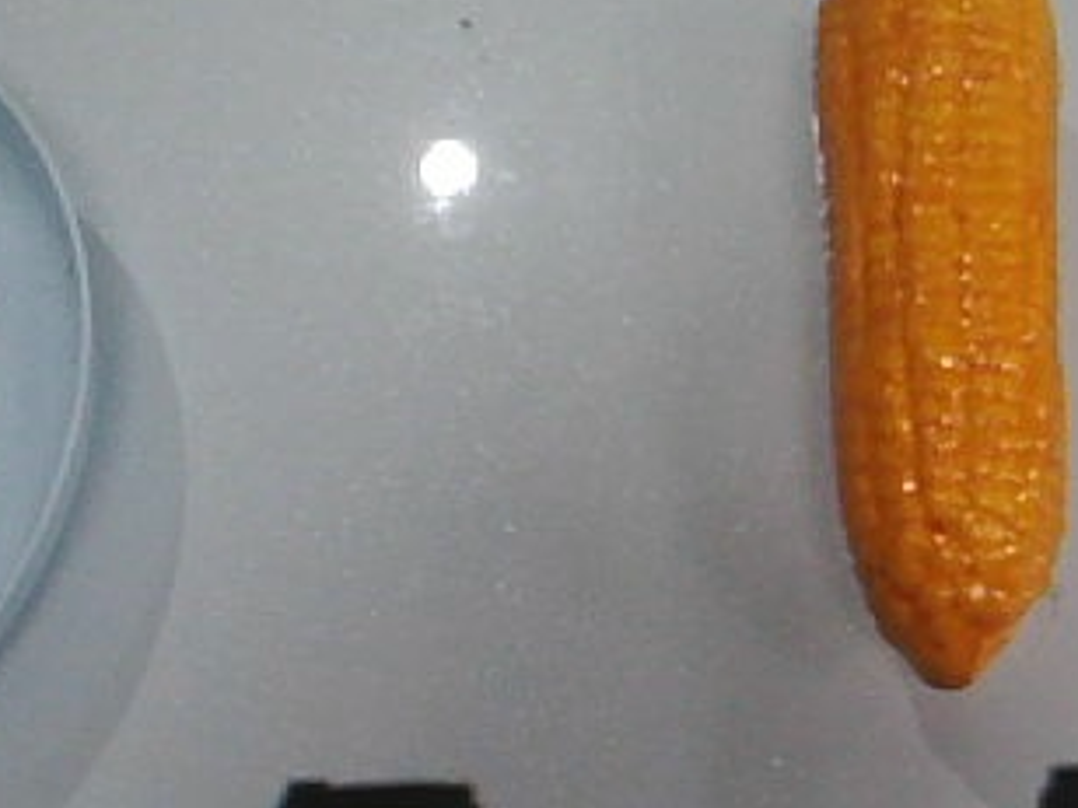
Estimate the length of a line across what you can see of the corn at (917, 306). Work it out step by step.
Real size ≈ 3.6 cm
Edge pixels: (833, 309), (1053, 303)
Size in the image = √((1053 - 833)² + (309 - 303)²) = 220 px
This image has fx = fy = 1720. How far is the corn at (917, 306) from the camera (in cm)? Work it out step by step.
Depth = focal length × real size / size in the image = 1720 × 3.6 / 220 = 28.1 cm
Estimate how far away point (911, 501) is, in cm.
27.4
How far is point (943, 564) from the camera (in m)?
0.272
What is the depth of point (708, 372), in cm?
32.4
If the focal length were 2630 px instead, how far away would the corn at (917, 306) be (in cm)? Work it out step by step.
Depth = focal length × real size / size in the image = 2630 × 3.6 / 220 = 43.0 cm
